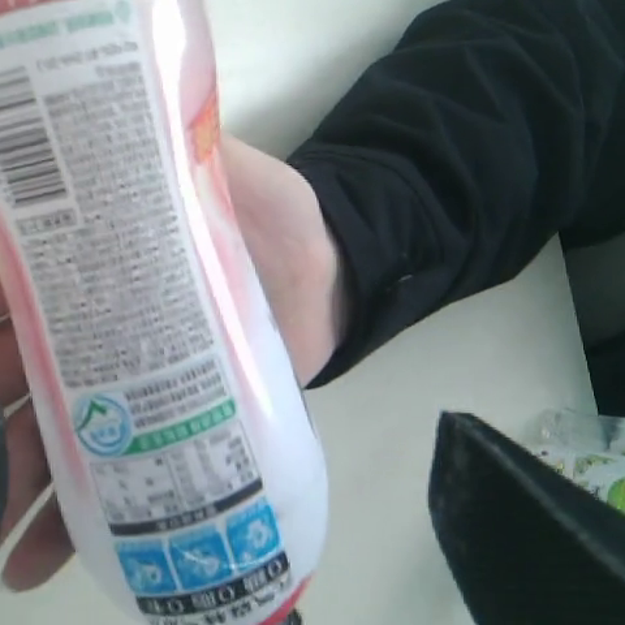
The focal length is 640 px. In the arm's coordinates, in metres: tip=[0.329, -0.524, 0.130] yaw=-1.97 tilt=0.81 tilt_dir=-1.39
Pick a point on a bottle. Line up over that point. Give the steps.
Bottle: pixel (65, 113)
Where the gripper would land: (230, 454)
Gap right in the picture ≈ -0.036 m
Gap up in the picture ≈ 0.057 m
Picture right, in the arm's axes = (cos(yaw), sin(yaw)) = (cos(-1.97), sin(-1.97)) = (-0.389, -0.921)
Picture up, in the arm's axes = (-sin(yaw), cos(yaw)) = (0.921, -0.389)
Move = gap right · picture right + gap up · picture up = -0.036 · (-0.389, -0.921) + 0.057 · (0.921, -0.389) = (0.067, 0.011) m
Goal = tip + move = (0.329, -0.524) + (0.067, 0.011) = (0.396, -0.513) m
Length of the move = √(0.067² + 0.011²) = 0.068 m
Lined up already (within 0.02 m)? 0.068 ≥ 0.02, so no
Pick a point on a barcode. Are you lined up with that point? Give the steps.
Barcode: pixel (5, 110)
Where the gripper would land: (230, 454)
Gap right in the picture ≈ -0.042 m
Gap up in the picture ≈ 0.057 m
Picture right, in the arm's axes = (cos(yaw), sin(yaw)) = (cos(-1.97), sin(-1.97)) = (-0.389, -0.921)
Picture up, in the arm's axes = (-sin(yaw), cos(yaw)) = (0.921, -0.389)
Move = gap right · picture right + gap up · picture up = -0.042 · (-0.389, -0.921) + 0.057 · (0.921, -0.389) = (0.069, 0.017) m
Goal = tip + move = (0.329, -0.524) + (0.069, 0.017) = (0.398, -0.507) m
Length of the move = √(0.069² + 0.017²) = 0.071 m
Lined up (within 0.02 m)? 0.071 ≥ 0.02, so no
